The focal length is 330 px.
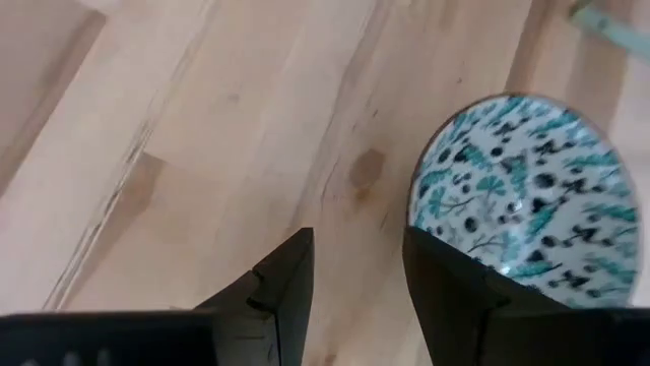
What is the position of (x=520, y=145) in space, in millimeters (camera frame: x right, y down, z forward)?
(98, -20, 169)

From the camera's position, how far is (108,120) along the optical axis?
16.0 cm

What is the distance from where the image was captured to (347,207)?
7.10 inches

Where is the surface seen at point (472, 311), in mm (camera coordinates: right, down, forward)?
(27, 25, 63)

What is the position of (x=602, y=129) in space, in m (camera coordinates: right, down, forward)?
(0.187, -0.037, 0.223)

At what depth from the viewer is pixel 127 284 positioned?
0.15m

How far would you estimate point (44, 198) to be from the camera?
0.15 m

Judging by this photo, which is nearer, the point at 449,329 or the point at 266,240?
the point at 449,329

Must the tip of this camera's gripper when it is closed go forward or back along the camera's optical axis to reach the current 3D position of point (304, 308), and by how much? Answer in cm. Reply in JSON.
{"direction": "back", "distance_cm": 2.4}

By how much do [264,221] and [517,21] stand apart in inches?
8.22

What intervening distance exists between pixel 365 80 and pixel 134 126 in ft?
0.41

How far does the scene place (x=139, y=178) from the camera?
0.16 meters

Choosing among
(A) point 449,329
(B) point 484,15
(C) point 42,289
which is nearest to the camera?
(A) point 449,329

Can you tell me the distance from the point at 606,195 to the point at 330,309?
14.7cm

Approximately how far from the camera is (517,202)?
0.600ft

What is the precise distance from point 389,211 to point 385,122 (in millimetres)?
51

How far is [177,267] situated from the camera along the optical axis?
160 mm

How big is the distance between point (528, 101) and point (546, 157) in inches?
1.52

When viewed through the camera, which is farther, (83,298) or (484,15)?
(484,15)

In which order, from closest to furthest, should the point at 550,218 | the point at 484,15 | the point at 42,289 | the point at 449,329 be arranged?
the point at 449,329 → the point at 42,289 → the point at 550,218 → the point at 484,15

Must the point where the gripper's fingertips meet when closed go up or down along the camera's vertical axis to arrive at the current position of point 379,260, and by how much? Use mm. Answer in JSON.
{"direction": "down", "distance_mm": 24}

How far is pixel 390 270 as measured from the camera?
182 millimetres

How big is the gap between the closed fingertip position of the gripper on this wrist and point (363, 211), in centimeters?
7.3

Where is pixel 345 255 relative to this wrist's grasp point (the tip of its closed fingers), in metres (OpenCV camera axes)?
(-0.002, 0.020, 0.068)

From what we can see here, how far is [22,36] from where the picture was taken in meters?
0.16

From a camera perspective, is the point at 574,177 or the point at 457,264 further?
the point at 574,177

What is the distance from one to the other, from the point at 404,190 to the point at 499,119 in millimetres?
61
